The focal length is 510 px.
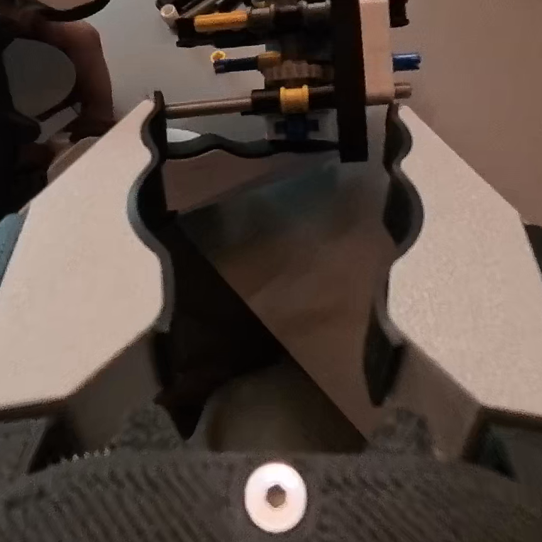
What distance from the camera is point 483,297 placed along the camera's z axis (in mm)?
78

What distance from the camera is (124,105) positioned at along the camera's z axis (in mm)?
226

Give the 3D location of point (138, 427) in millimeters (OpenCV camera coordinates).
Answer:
(-15, 17, 65)

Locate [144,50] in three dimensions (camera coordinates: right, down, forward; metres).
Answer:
(-0.063, -0.110, 0.232)

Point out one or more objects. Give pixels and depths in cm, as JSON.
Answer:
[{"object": "assembly", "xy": [302, 41], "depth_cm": 14.0}, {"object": "grey axle", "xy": [205, 106], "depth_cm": 14.5}]

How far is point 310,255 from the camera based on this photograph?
187 millimetres

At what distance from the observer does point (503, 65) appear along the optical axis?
183 mm

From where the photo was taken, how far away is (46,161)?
15.9 cm

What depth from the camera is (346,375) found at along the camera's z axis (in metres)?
0.175

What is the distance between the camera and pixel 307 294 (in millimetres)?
184

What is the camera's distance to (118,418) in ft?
0.243
